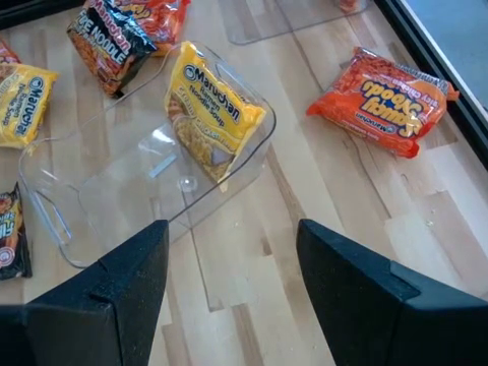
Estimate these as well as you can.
Q: How far is it from the fingertips to the yellow Maruchan Creamy Chicken packet at (215,118) in centimetres? Round it. Spell it out.
A: twenty-eight centimetres
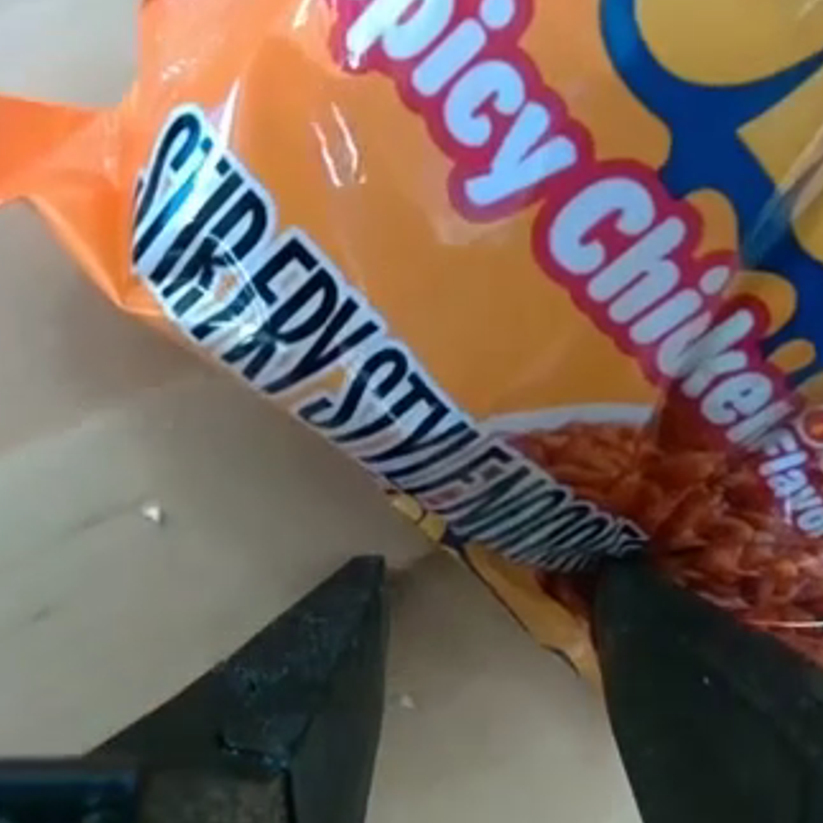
Q: How far is it from the fingertips to the packet in centimetres? Round it. Spell it out.
A: five centimetres
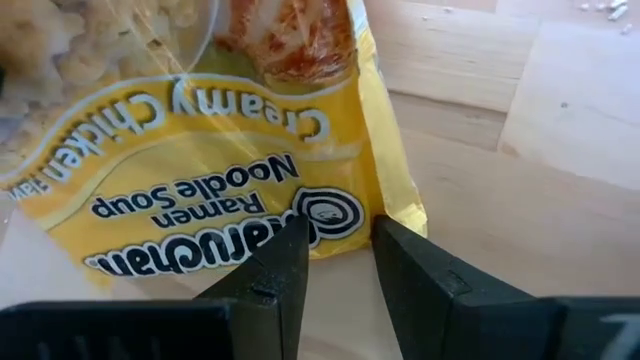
Q: How far is it from the fingertips to the packet in centimetres? Round it. Spell it out.
A: six centimetres
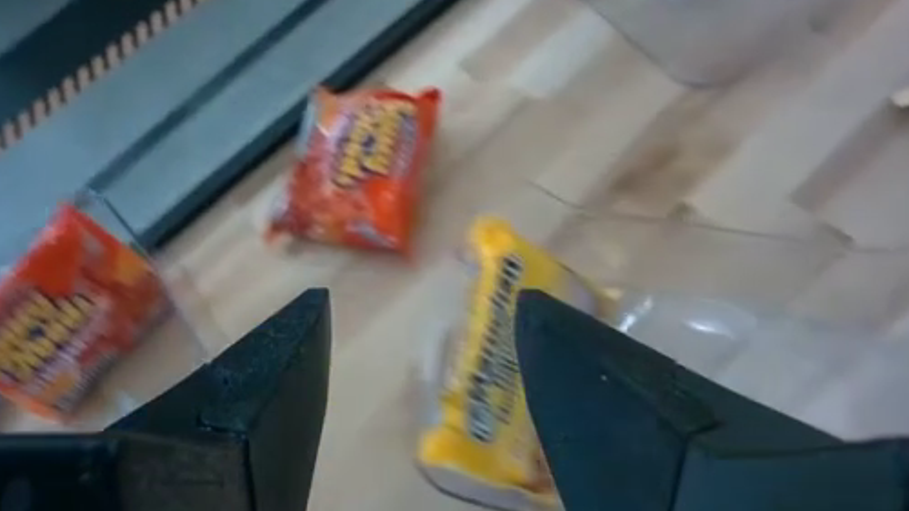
Q: How far is it from the fingertips to the yellow Maruchan Creamy Chicken packet at (480,453) in centimetres? Round it. Spell it out.
A: twenty-one centimetres
